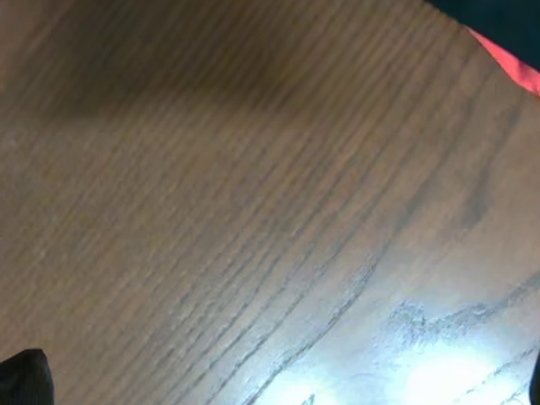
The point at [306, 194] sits 19.9cm from the camera.
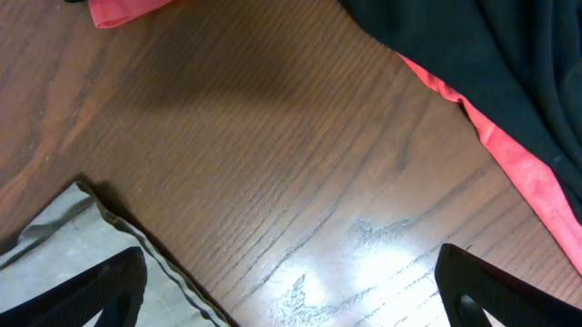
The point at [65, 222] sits 20.3cm from the camera.
